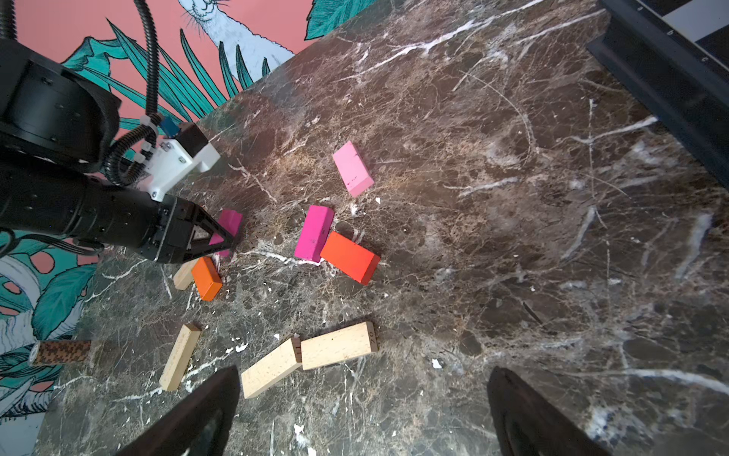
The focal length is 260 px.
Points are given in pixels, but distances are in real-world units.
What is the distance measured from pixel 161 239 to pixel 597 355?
1.235ft

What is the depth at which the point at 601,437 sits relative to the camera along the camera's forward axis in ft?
0.50

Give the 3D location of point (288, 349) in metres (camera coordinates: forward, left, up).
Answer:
(0.260, 0.073, -0.109)

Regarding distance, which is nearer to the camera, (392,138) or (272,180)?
(392,138)

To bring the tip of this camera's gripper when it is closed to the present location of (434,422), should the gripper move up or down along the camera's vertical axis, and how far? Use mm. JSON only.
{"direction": "down", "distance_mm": 83}

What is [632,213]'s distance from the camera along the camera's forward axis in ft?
0.58

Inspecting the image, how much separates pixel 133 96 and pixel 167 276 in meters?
0.41

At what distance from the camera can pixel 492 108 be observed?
24.9 centimetres

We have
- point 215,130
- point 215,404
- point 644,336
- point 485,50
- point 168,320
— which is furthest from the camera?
point 215,130

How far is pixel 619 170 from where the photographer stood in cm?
18.6

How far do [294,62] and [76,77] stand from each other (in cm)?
32.7

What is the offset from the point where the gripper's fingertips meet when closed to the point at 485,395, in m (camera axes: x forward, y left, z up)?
(0.090, -0.089, -0.058)

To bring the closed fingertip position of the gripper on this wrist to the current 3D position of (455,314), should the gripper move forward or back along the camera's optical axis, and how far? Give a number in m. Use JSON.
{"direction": "forward", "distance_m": 0.114}

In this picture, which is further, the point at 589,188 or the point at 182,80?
the point at 182,80

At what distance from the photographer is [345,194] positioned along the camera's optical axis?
0.31 m

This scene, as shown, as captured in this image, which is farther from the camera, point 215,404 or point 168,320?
point 168,320

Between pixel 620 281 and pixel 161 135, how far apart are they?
45.9 centimetres

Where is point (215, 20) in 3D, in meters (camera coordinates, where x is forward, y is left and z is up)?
(0.449, 0.257, 0.352)

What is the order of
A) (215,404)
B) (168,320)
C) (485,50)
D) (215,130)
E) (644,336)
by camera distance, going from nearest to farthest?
1. (215,404)
2. (644,336)
3. (485,50)
4. (168,320)
5. (215,130)

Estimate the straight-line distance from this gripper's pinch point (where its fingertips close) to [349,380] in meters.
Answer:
0.16

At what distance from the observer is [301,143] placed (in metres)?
0.38

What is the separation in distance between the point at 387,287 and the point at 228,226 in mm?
256

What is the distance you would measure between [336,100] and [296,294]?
25.8cm

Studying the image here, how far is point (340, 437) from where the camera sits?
0.733 ft

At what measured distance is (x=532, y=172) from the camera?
0.21 m

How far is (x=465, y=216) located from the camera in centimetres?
23.0

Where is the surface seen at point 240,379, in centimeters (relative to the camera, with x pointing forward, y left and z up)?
(29.6, 14.0, -15.6)
